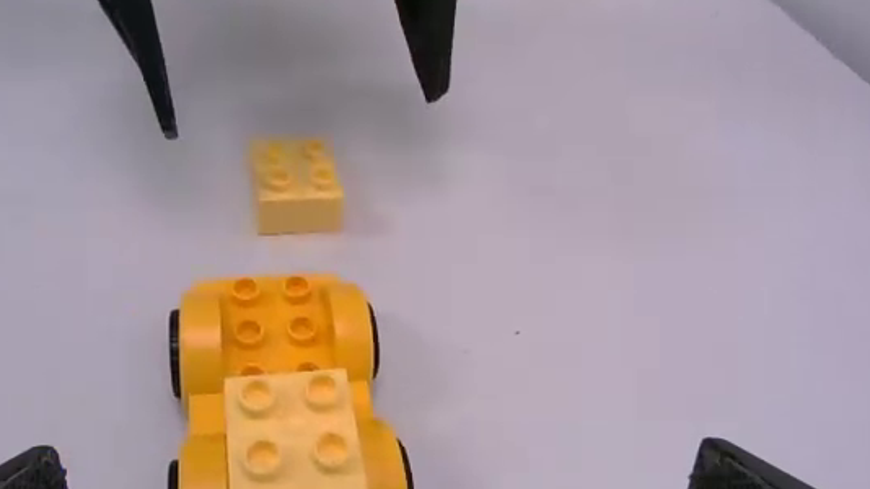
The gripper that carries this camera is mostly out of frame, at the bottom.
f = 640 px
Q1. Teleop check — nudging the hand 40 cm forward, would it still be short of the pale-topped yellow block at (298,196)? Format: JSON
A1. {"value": false}

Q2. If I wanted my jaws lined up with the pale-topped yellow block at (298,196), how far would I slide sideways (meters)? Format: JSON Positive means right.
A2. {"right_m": -0.030}

